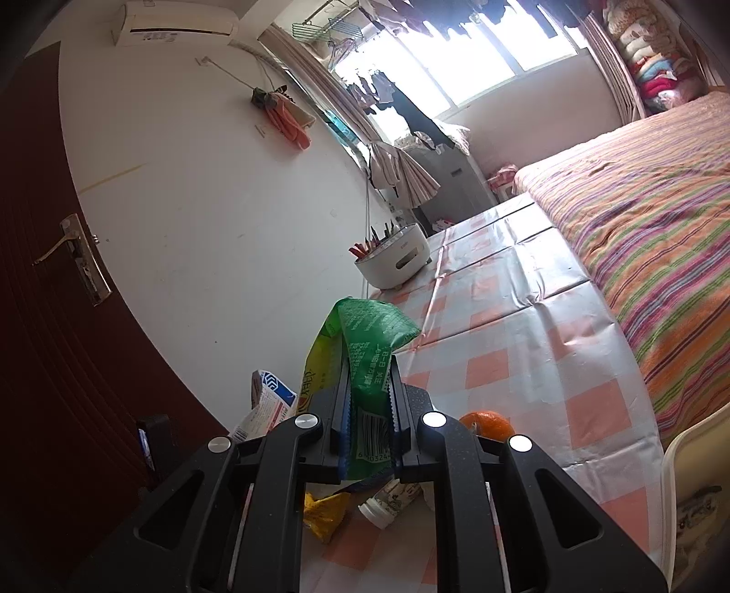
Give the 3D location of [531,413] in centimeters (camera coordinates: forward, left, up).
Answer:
(22.0, -15.8, -11.0)

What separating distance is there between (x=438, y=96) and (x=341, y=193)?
1.72 m

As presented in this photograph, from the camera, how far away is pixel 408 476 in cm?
6.7

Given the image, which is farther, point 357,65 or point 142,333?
point 357,65

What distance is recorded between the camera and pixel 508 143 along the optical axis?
203.3cm

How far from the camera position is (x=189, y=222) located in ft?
2.27

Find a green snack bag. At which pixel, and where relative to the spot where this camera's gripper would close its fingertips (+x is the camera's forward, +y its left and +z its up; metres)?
(370, 333), offset (0.001, 0.000, 0.020)

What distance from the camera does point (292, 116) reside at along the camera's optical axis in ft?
3.71

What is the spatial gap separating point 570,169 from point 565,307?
30.99 inches

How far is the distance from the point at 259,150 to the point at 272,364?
878 mm

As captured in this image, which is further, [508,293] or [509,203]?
[509,203]

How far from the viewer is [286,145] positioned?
1.16 m

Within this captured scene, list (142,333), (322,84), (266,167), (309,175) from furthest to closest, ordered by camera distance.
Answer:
(322,84), (309,175), (266,167), (142,333)

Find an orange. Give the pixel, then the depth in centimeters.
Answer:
(486, 424), 20.7 centimeters

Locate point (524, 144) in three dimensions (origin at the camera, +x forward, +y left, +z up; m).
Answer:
(1.974, -1.432, 1.400)

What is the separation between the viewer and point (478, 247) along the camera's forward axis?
682 millimetres

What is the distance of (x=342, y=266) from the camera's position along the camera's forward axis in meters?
1.19

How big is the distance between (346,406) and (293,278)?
2.975ft

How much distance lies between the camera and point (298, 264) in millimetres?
995
